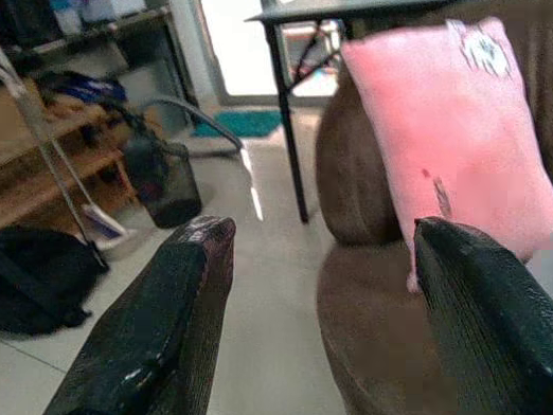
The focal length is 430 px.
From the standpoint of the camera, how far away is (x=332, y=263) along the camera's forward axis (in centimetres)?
75.8

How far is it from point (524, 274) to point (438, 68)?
609mm

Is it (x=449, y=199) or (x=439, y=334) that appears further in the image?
(x=449, y=199)

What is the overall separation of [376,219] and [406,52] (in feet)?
0.88

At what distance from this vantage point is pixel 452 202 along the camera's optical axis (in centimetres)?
58.6

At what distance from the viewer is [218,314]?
8.8 centimetres

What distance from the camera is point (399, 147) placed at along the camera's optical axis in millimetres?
615

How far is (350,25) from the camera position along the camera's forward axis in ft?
3.94

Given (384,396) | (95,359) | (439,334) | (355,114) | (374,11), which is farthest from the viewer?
(374,11)

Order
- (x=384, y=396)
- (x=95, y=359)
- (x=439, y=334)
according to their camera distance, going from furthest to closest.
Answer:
(x=384, y=396)
(x=439, y=334)
(x=95, y=359)

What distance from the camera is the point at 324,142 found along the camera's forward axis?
0.72m

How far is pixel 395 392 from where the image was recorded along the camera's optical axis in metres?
0.54

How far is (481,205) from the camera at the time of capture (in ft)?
1.91

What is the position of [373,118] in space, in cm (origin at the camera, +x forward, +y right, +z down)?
(63.4, 14.6, -13.4)

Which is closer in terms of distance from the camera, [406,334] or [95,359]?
[95,359]

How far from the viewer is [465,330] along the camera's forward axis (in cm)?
7.4

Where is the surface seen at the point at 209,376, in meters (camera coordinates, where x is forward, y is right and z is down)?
(0.083, -0.013, 0.032)

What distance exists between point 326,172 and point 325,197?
0.05 m

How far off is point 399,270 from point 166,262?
25.05 inches

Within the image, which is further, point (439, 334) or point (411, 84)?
point (411, 84)

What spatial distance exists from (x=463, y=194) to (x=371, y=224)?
0.18m

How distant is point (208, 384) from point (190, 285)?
0.02 m

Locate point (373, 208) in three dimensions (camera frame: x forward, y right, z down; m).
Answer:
(0.706, 0.161, 0.001)
